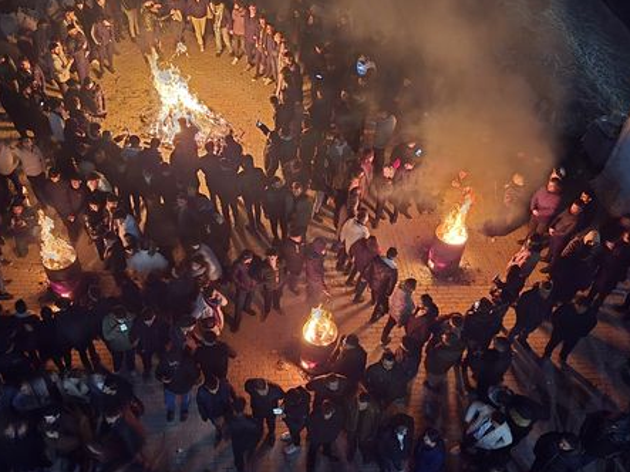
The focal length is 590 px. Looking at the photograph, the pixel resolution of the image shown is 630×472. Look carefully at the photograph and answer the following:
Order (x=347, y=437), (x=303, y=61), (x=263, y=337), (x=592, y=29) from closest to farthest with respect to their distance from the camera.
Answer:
1. (x=347, y=437)
2. (x=263, y=337)
3. (x=303, y=61)
4. (x=592, y=29)

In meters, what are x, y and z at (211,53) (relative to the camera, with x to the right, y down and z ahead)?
(-2.82, -4.94, 15.88)

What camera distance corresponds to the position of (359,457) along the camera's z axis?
26.9 feet

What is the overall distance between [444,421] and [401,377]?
1689mm

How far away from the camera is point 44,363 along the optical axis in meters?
8.48

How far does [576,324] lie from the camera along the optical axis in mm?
8592

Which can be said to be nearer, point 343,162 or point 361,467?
point 361,467

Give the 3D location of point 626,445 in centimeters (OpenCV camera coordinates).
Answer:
(376, 254, 747)

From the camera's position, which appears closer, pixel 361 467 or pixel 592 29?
pixel 361 467

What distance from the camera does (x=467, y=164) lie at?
44.0ft

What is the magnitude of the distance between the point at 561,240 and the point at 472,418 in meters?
4.21

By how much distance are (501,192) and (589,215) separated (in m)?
2.20

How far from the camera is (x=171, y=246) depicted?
996cm

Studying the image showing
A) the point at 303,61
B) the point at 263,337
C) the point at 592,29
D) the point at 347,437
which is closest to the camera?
the point at 347,437

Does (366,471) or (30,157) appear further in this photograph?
(30,157)

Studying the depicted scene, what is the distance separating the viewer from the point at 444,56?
17.0 m

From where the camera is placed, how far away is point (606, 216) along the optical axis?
1210 centimetres

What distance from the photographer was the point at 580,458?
742 cm

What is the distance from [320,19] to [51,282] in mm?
9538

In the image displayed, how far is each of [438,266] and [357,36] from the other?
297 inches

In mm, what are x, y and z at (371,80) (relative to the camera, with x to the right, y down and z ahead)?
(1249, -3459, 13261)

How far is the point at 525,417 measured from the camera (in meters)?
7.01

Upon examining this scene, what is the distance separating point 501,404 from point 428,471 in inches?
47.5
